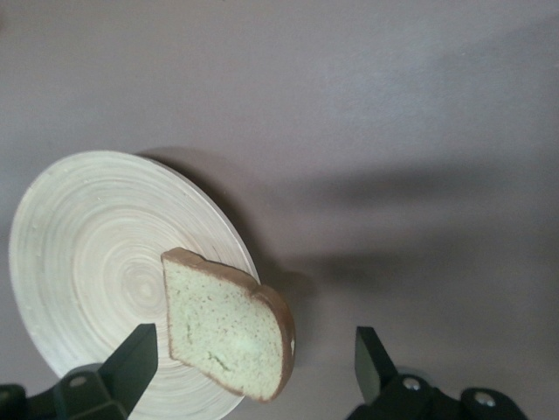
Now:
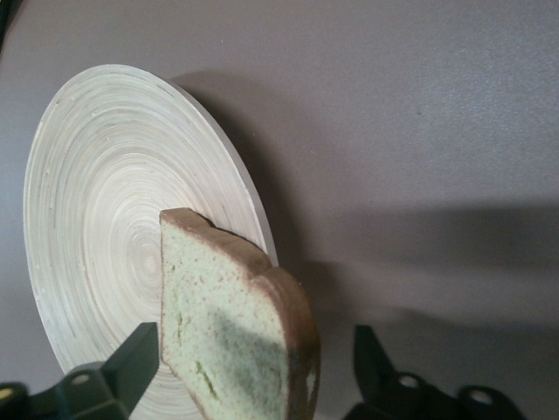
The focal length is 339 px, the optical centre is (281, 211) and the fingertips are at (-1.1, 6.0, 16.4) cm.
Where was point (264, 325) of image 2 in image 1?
[263, 320]
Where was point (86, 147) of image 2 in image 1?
[76, 205]
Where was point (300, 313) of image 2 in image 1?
[283, 309]
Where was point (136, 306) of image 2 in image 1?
[135, 323]
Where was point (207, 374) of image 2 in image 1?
[218, 358]
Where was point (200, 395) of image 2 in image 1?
[214, 372]
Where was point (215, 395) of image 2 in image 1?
[227, 368]
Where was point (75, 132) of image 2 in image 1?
[65, 194]
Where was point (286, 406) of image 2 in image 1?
[282, 360]
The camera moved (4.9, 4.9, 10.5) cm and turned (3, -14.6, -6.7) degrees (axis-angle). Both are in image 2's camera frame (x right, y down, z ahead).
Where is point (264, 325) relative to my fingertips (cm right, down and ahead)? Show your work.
In image 1: (263, 320)
Lens distortion: small
Corrected for the turn = (263, 320) rotated by (-3, 14.6, 6.7) degrees = (336, 344)
Shift in x = 336 - 264 = 72 px
Pixels from centre = 336 - 281 = 55 px
Depth = (focal length * move right - pixels from centre * move ahead) / shift = (339 * 4.9 - 55 * 10.5) / 72 = (1661.1 - 577.5) / 72 = 1083.6 / 72 = 15.0 cm
Right of the camera = (x - centre x) * depth / focal length = (264 - 281) * 15.0 / 339 = -0.8 cm
Down from the camera = (y - centre y) * depth / focal length = (325 - 211) * 15.0 / 339 = 5.0 cm
From the fingertips = (right, down, depth) - fingertips = (-0.8, 5.0, 15.0) - (-1.1, 6.0, 16.4) = (0.3, -1.0, -1.4) cm
Between the fingers? maybe
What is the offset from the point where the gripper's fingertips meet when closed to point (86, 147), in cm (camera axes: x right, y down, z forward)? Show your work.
In image 1: (76, 205)
Lens distortion: small
Corrected for the turn = (76, 205) rotated by (-3, 14.6, 6.7) degrees = (181, 206)
Shift in x = 181 - 86 = 95 px
Pixels from centre = 181 - 281 = -100 px
Depth = (focal length * move right - pixels from centre * move ahead) / shift = (339 * 4.9 - (-100) * 10.5) / 95 = (1661.1 - (-1050)) / 95 = 2711.1 / 95 = 28.5 cm
Right of the camera: about -16.6 cm
Down from the camera: about -5.4 cm
From the fingertips = (right, down, depth) - fingertips = (-16.6, -5.4, 28.5) - (-1.1, 6.0, 16.4) = (-15.5, -11.4, 12.1) cm
Between the fingers? no
